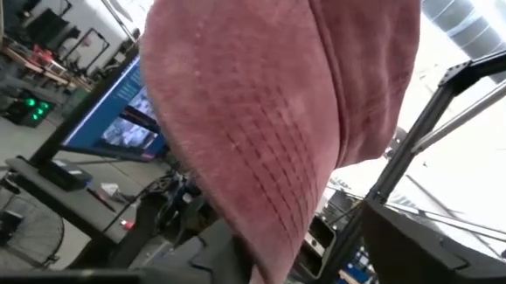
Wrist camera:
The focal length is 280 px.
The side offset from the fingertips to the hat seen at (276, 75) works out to 0.5 inches to the left.
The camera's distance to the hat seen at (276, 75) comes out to 3.5 inches.
